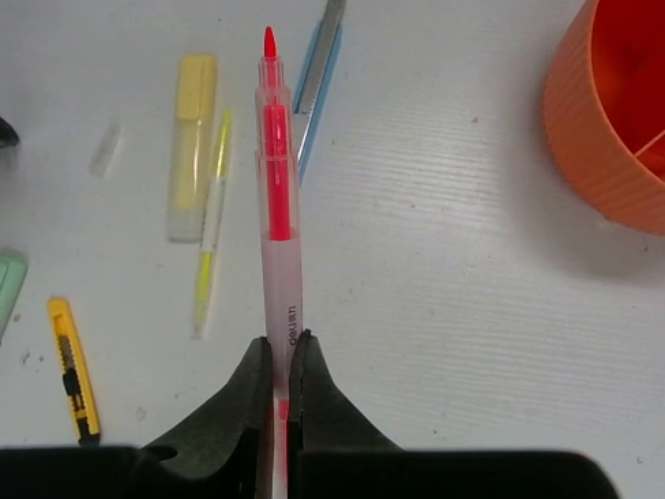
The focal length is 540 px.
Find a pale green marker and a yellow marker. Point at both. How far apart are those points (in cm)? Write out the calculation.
Pale green marker: at (7, 269), depth ~ 34.7 cm
Yellow marker: at (221, 146), depth ~ 34.1 cm
Difference in the image plane ~ 16.0 cm
Depth difference = 34.7 - 34.1 = 0.6 cm
Total distance = sqrt(difference in the image plane**2 + depth difference**2) = sqrt(16.0**2 + 0.6**2) = 16.0 cm
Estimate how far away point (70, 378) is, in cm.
34.5
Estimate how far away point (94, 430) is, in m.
0.341
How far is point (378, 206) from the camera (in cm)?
33.2
